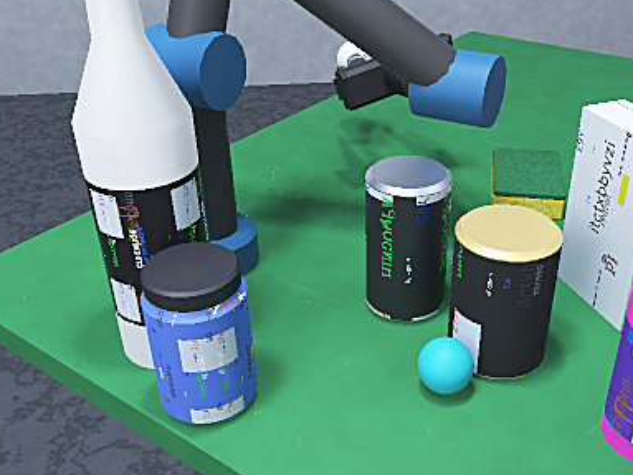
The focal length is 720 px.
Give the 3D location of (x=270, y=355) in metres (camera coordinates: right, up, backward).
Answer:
(-0.035, -0.090, -0.553)

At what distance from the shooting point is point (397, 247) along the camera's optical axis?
1.770 feet

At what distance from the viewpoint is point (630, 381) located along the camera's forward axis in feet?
1.392

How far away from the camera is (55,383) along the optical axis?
1931mm

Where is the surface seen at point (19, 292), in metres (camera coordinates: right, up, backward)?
(-0.257, -0.047, -0.642)

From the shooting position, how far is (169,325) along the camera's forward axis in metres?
0.446

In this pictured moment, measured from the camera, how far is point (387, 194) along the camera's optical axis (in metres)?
0.521

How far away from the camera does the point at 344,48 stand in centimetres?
83.4

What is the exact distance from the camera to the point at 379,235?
0.544 m

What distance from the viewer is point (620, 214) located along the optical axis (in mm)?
528

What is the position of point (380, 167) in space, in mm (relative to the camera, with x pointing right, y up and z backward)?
(50, 53, -548)

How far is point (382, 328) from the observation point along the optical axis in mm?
574
